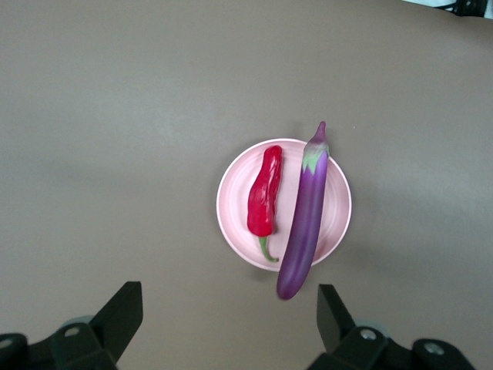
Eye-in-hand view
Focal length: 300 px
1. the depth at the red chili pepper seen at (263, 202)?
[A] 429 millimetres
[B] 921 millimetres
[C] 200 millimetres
[A]
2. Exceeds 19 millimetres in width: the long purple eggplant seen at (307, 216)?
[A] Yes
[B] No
[A]
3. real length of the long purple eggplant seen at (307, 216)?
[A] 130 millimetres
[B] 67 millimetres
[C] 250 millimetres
[C]
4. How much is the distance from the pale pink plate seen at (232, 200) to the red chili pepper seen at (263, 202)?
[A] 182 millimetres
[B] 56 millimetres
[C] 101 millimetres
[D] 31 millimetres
[B]
